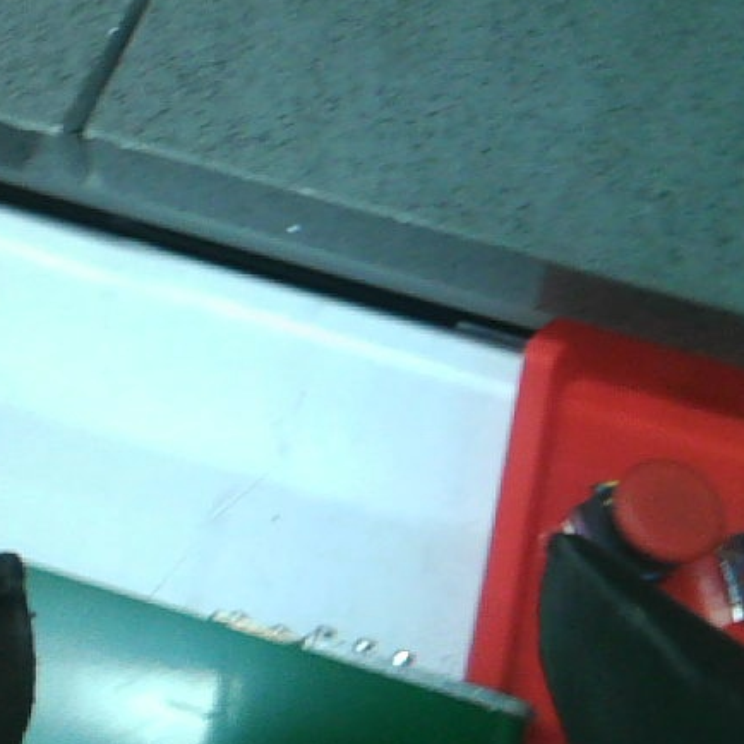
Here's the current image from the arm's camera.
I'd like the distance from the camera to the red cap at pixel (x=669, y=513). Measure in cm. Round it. The red cap at pixel (x=669, y=513) sits about 30 cm away.
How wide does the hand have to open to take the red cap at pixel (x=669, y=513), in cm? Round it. 4 cm wide.
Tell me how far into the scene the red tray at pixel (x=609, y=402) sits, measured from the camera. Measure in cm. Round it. It's 39 cm away.
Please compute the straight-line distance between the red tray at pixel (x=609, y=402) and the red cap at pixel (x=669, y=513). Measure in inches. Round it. Just about 4 in.
